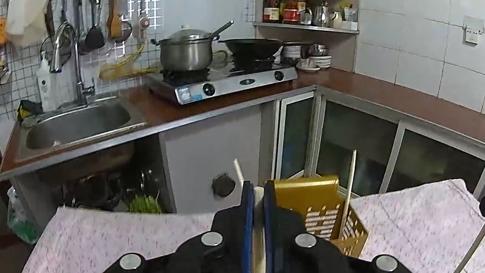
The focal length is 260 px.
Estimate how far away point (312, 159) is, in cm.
161.0
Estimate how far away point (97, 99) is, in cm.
108.9
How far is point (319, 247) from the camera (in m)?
0.074
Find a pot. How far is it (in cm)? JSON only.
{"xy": [186, 51], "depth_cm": 105.4}
